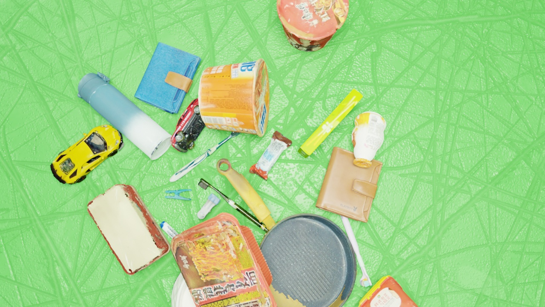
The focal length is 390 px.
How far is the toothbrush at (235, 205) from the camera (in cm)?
80.7
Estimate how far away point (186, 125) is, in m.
0.784
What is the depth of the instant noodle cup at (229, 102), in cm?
76.6
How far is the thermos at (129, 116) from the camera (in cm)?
80.6
